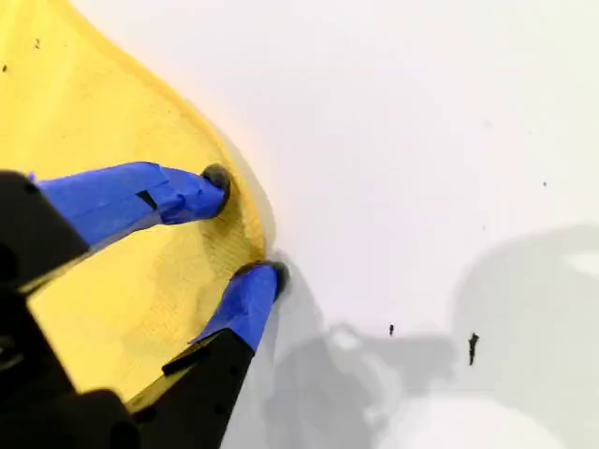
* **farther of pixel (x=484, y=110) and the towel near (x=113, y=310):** the towel near (x=113, y=310)
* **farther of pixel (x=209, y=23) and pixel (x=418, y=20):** pixel (x=209, y=23)
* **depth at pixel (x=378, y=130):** 15 cm
